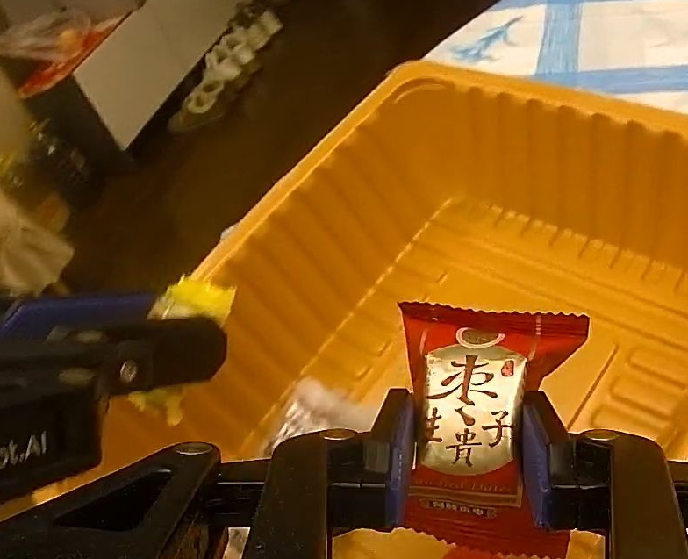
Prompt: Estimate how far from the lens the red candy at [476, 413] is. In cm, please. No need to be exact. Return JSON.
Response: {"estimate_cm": 13}

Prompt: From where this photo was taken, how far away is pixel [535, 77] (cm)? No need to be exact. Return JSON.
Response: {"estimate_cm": 38}

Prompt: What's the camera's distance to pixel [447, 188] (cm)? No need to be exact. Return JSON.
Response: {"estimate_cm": 33}

